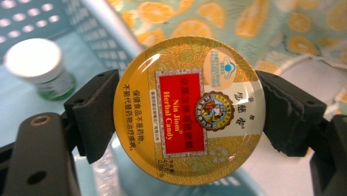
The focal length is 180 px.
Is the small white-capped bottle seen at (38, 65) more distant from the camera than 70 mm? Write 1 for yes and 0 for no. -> 1
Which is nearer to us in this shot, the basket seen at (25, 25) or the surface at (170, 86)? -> the surface at (170, 86)
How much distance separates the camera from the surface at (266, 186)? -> 199 mm
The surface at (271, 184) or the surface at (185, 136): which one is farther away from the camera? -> the surface at (271, 184)
